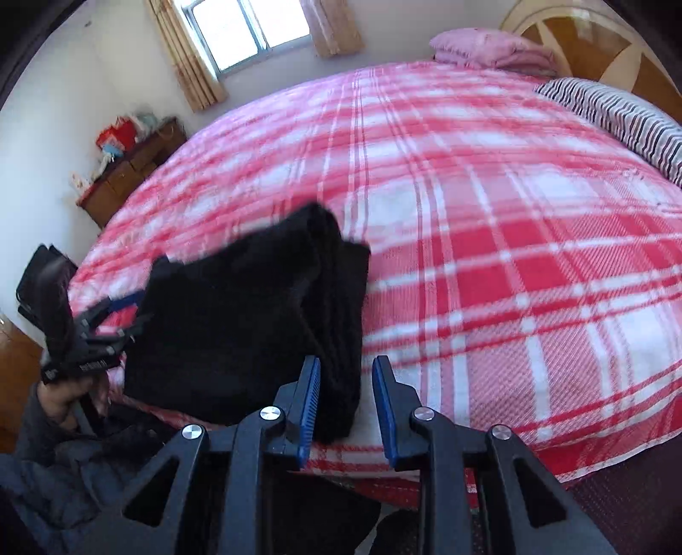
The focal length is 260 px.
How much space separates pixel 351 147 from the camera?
1.195 ft

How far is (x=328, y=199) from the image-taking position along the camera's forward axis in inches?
10.77

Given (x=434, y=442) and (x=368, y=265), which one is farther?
(x=368, y=265)

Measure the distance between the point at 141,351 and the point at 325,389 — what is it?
0.220 meters

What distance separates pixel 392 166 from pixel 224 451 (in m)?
0.310

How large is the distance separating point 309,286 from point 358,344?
4.3cm

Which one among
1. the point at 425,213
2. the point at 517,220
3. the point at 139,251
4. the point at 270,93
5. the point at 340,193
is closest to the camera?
the point at 517,220

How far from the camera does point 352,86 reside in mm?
707

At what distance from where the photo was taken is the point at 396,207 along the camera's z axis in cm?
21.9

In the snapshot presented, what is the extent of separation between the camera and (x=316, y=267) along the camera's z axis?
158mm

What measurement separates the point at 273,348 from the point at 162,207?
0.583 meters

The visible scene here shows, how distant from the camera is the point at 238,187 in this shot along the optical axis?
0.402 m

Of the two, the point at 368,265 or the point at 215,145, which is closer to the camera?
the point at 368,265

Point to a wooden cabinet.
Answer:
(128, 167)

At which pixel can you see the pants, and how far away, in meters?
(239,316), 0.176 meters

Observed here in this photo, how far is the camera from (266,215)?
302 mm

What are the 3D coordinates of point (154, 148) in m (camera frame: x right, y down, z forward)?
(-1.745, -1.338, 1.654)

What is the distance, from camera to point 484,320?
125 mm

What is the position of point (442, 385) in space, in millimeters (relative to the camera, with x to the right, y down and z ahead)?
(48, 44, 117)
